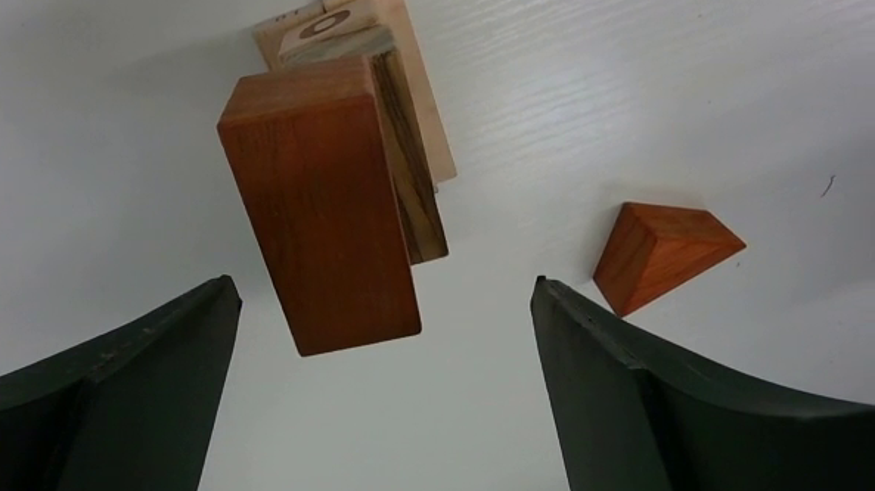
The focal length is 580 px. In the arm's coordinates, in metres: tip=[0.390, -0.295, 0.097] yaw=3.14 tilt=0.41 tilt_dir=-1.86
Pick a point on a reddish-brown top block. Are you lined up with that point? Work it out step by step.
Reddish-brown top block: at (317, 210)
Where the gripper would land: (382, 289)
Error right in the picture: about -0.014 m
Error up in the picture: about 0.034 m
Picture right, in the arm's axes = (cos(yaw), sin(yaw)) = (cos(3.14), sin(3.14)) = (-1.000, 0.002)
Picture up, in the arm's axes = (-sin(yaw), cos(yaw)) = (-0.002, -1.000)
Move = error right * picture right + error up * picture up = -0.014 * (-1.000, 0.002) + 0.034 * (-0.002, -1.000) = (0.014, -0.034) m
Goal = tip + move = (0.390, -0.295) + (0.014, -0.034) = (0.404, -0.329) m
Length of the move = sqrt(0.014^2 + (-0.034)^2) = 0.037 m
Lined up (within 0.02 m)? 0.037 >= 0.02, so no
